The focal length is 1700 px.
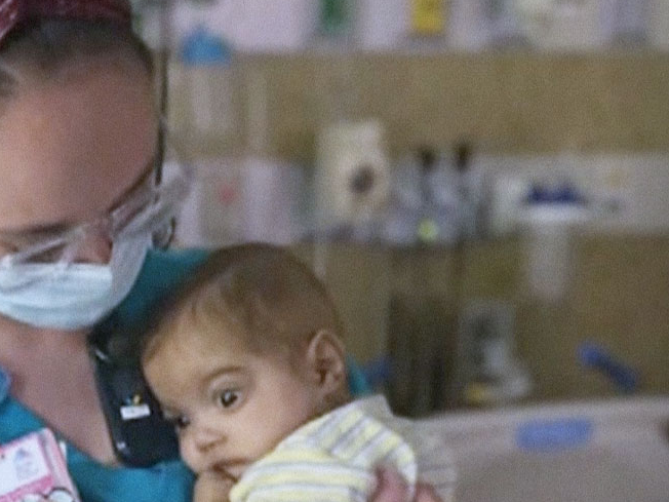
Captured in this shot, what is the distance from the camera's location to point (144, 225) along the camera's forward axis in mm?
1407

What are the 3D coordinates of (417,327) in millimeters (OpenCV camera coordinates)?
(150, 142, 3208)

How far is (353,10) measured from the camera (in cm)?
310

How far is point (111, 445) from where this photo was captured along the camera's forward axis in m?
1.43

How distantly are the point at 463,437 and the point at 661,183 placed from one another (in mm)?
683

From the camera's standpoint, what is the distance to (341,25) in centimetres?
309

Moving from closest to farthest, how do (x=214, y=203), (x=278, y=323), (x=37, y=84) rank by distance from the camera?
(x=37, y=84)
(x=278, y=323)
(x=214, y=203)

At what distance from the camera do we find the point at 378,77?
316 cm

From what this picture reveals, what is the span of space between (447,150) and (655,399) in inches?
25.1

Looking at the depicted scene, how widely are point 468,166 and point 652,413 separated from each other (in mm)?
585

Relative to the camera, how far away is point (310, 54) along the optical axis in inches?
121

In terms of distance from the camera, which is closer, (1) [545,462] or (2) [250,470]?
(2) [250,470]

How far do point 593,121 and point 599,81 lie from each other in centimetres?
8

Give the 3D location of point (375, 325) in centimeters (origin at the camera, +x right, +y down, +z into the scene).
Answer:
(7, 14, 320)

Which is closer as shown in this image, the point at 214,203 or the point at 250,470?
the point at 250,470

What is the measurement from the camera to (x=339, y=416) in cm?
153

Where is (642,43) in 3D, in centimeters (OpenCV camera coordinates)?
(58, -40, 339)

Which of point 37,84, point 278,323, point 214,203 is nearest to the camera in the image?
point 37,84

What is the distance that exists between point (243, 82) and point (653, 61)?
0.85 metres

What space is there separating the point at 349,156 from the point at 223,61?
287mm

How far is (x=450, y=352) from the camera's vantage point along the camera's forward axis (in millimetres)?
3241

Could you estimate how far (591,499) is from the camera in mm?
3238
